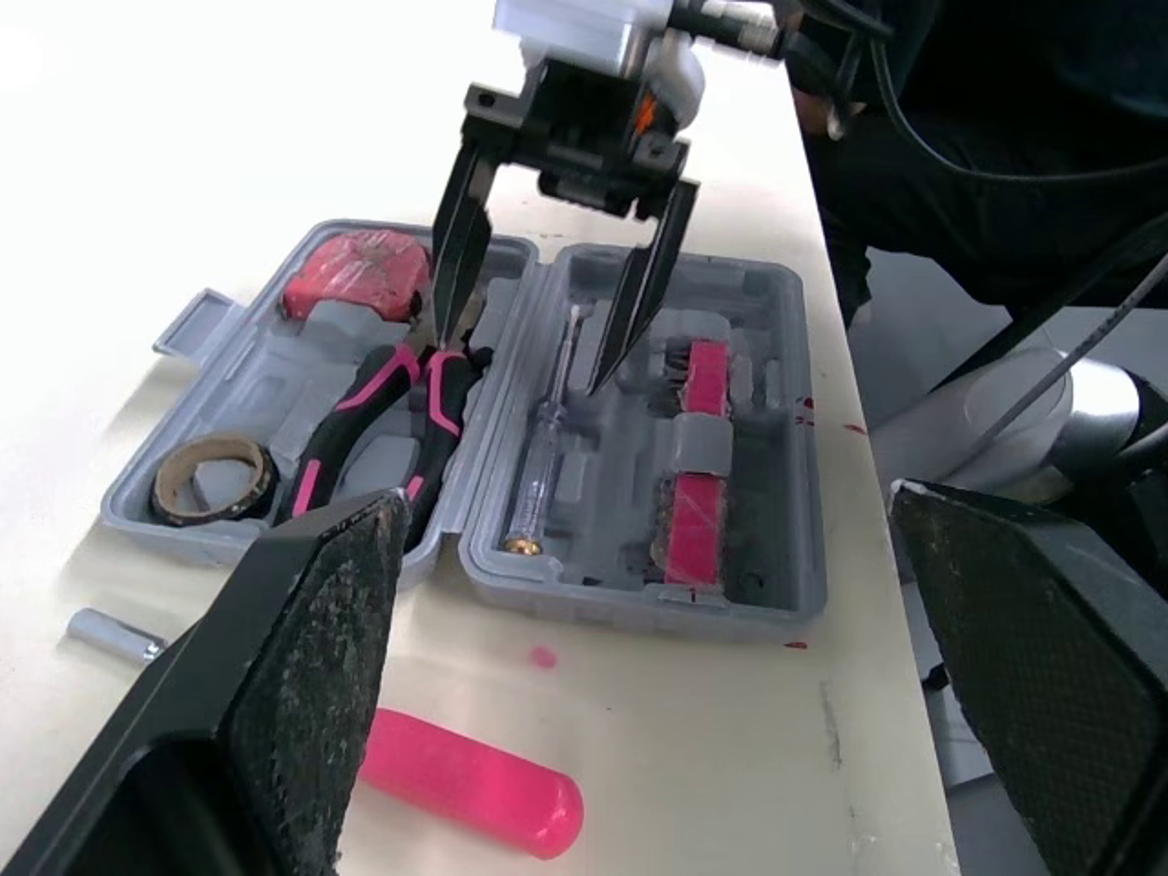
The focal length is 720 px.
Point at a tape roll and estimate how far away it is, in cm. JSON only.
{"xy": [225, 446], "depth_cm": 25.6}
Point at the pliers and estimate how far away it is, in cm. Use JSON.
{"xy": [391, 369], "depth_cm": 28.1}
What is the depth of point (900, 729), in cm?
20.3
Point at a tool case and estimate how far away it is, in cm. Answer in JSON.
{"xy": [274, 373], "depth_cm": 29.3}
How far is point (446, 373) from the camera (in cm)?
28.0
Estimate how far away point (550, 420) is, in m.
0.27
